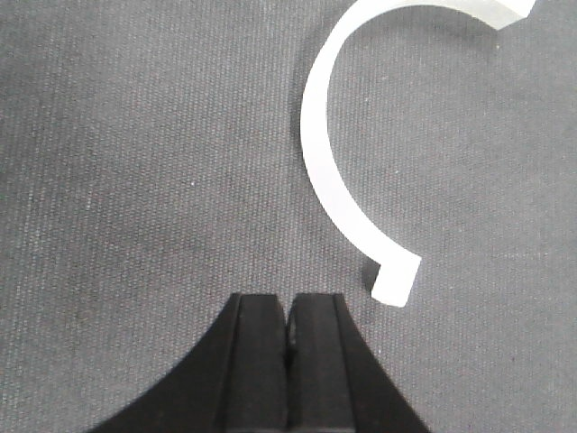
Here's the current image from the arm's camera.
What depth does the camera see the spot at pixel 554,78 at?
The spot at pixel 554,78 has a depth from the camera of 10.7 inches.

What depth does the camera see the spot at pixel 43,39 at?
The spot at pixel 43,39 has a depth from the camera of 8.3 inches.

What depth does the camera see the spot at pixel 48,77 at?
The spot at pixel 48,77 has a depth from the camera of 8.2 inches.

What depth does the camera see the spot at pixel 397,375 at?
The spot at pixel 397,375 has a depth from the camera of 9.3 inches.

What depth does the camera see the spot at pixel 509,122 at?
The spot at pixel 509,122 has a depth from the camera of 10.3 inches.

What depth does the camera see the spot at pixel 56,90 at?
The spot at pixel 56,90 has a depth from the camera of 8.3 inches.

